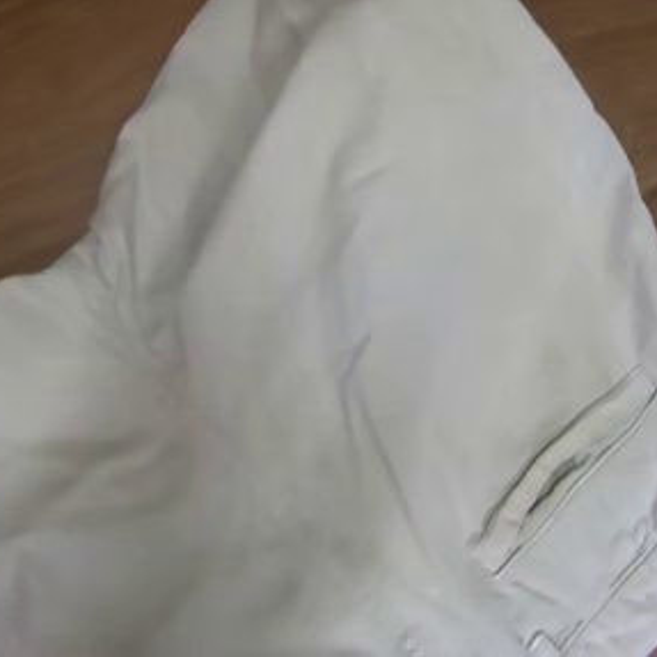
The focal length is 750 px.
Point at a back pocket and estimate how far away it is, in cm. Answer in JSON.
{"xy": [600, 493], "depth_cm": 41.6}
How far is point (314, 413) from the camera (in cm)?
41.1
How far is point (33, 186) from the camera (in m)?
0.423
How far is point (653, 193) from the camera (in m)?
0.454
